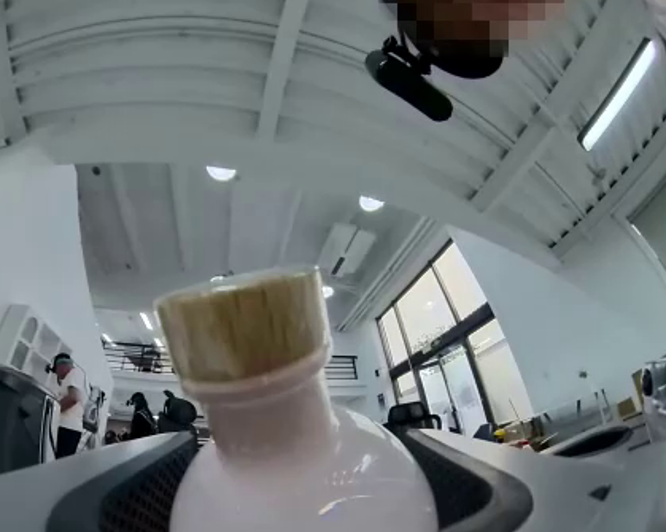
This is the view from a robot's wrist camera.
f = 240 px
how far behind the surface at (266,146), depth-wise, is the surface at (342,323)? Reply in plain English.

Approximately 6.0 meters.

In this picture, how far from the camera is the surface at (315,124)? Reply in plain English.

It's about 1.6 meters away.

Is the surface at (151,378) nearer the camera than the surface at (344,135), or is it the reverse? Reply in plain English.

I'd say the surface at (344,135).

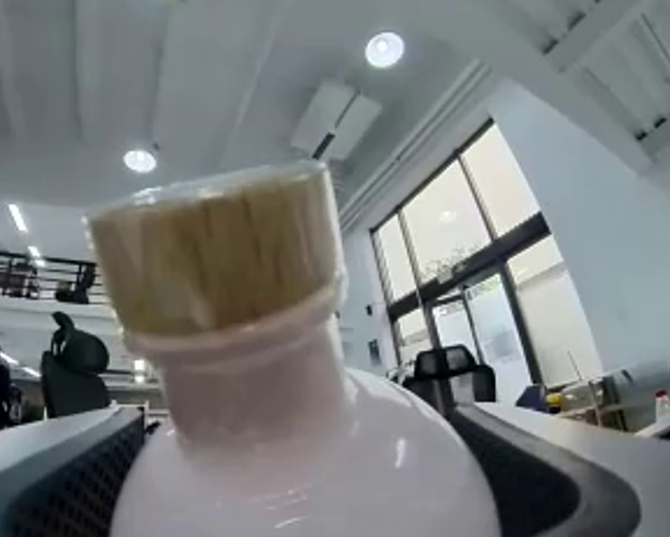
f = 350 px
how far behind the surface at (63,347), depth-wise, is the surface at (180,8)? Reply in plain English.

Approximately 3.0 meters.

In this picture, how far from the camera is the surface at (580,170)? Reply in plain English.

It's about 3.4 meters away.

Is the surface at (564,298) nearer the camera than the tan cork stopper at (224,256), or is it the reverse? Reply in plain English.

I'd say the tan cork stopper at (224,256).

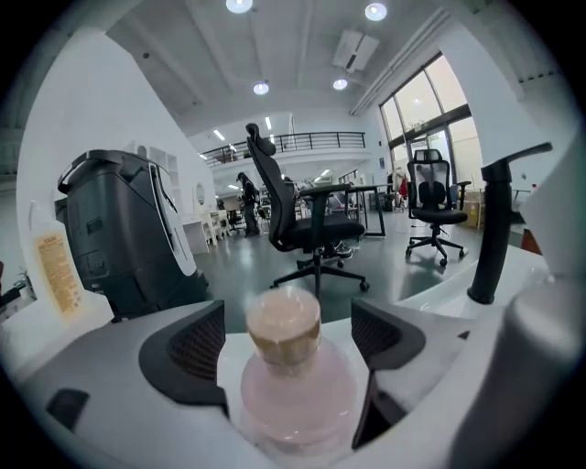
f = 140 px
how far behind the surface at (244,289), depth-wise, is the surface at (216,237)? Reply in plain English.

Approximately 2.5 meters.

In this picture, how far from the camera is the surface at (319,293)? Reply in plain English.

It's about 0.8 meters away.

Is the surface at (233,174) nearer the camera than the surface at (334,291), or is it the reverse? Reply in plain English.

I'd say the surface at (334,291).

